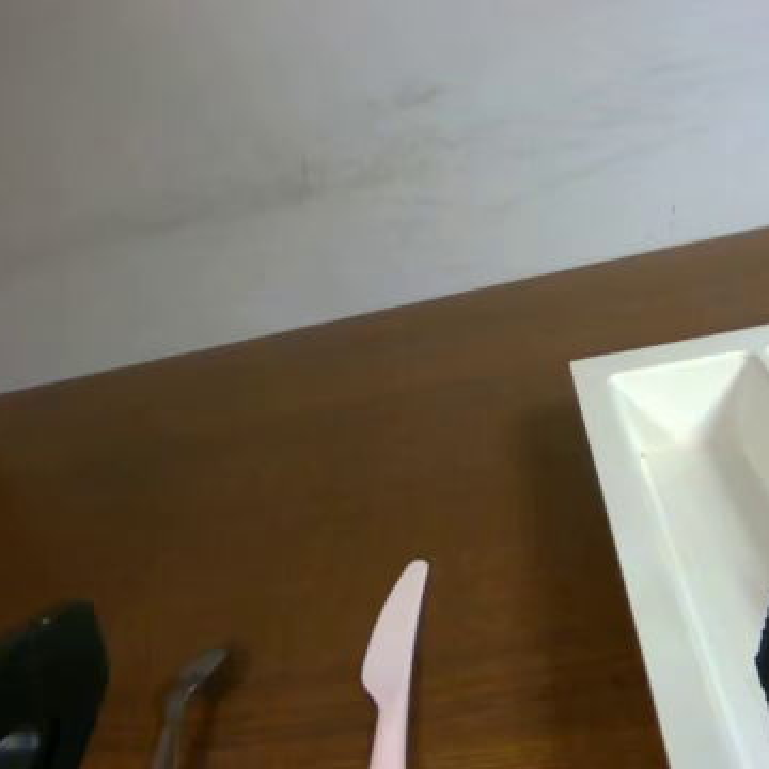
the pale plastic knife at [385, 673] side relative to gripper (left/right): left
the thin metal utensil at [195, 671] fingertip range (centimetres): 25.7
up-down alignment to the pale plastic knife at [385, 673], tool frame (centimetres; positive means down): 16.4
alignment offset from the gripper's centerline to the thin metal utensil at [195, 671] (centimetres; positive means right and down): [-10.8, 17.8]
